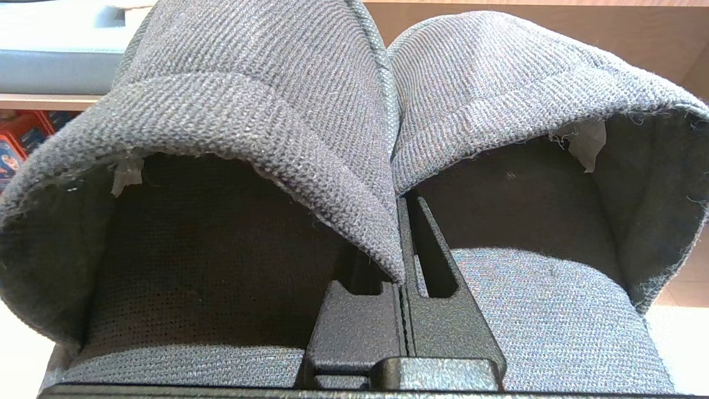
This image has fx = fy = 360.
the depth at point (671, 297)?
~84.2 centimeters.
